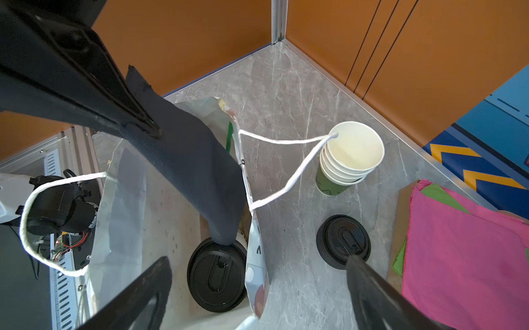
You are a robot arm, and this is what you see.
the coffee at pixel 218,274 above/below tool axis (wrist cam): down 14 cm
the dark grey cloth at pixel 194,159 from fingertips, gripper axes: left 5 cm; up 2 cm; forward 8 cm
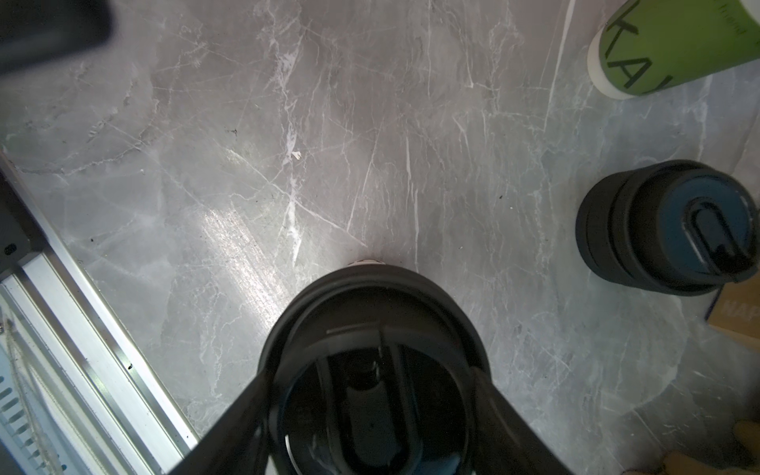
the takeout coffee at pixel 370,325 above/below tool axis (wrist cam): up 3 cm
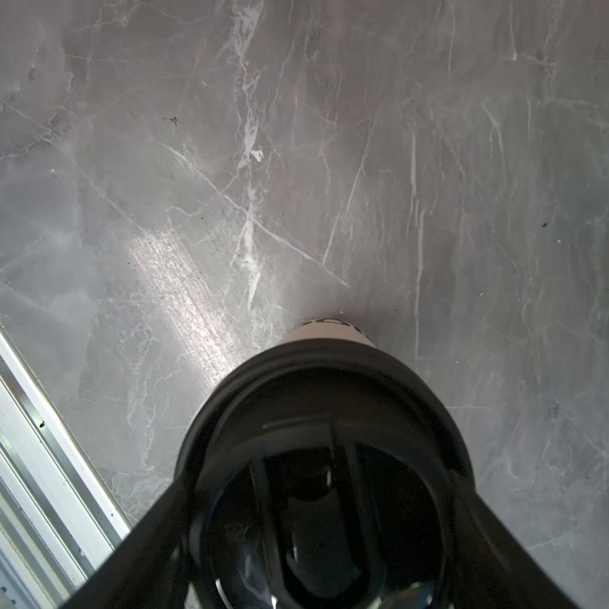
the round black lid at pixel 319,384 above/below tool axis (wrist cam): up 3 cm
